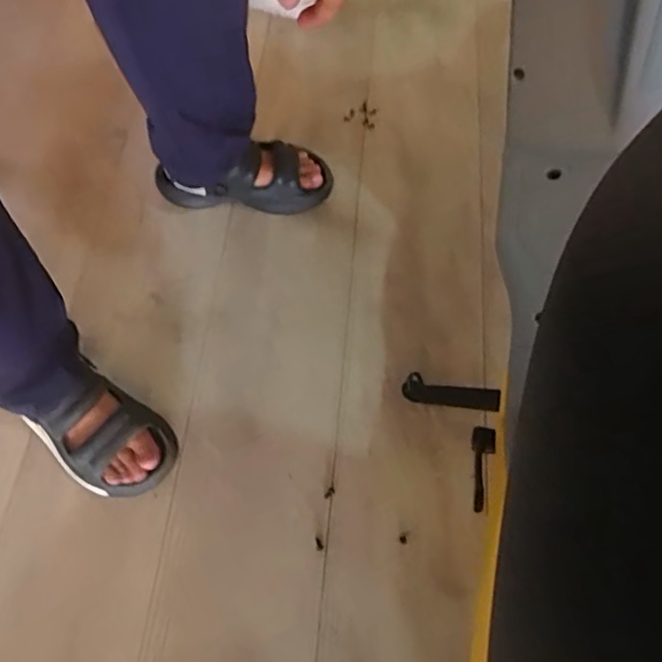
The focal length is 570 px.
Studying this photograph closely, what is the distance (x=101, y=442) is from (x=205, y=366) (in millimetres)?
175

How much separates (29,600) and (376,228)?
2.233 feet

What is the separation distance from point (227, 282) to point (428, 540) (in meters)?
0.456

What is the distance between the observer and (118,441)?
681 mm

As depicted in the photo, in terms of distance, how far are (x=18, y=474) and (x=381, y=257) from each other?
0.583 metres

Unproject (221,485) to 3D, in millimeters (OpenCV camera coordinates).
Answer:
(-140, 198, 739)

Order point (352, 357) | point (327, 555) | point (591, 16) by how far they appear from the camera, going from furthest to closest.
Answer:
1. point (352, 357)
2. point (327, 555)
3. point (591, 16)

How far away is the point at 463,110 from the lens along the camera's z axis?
101.3 centimetres

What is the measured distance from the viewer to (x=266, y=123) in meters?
0.987

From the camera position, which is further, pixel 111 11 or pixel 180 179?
pixel 180 179

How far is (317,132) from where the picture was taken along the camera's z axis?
0.987m

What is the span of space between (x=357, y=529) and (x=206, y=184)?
534 millimetres

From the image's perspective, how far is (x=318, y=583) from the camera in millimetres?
688

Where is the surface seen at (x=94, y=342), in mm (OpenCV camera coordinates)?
(-327, 15, 795)

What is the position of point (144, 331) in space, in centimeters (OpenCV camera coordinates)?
(-26.4, 0.1, 81.6)

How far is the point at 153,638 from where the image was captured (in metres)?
0.662

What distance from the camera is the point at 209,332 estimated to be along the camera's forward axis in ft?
2.693

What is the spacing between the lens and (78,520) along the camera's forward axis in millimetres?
717

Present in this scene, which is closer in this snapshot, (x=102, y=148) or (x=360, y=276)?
(x=360, y=276)

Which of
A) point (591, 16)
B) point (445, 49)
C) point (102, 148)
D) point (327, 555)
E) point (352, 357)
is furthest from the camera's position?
point (445, 49)

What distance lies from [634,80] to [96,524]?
787 millimetres

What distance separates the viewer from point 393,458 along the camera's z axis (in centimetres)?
74.4

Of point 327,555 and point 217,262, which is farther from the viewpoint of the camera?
point 217,262
